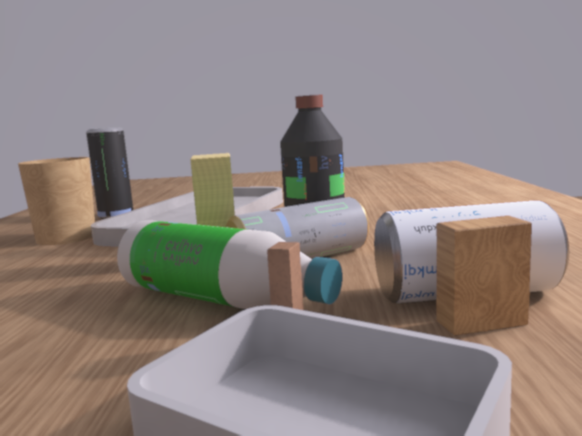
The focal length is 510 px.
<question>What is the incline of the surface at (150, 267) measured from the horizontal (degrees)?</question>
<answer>about 89 deg</answer>
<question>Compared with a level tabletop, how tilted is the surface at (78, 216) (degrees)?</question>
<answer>about 87 deg</answer>
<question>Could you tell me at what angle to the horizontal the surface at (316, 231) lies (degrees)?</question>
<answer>about 77 deg</answer>
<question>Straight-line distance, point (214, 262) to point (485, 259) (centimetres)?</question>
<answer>about 17.8 cm</answer>
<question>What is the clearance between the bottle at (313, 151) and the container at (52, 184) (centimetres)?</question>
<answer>about 24.8 cm</answer>
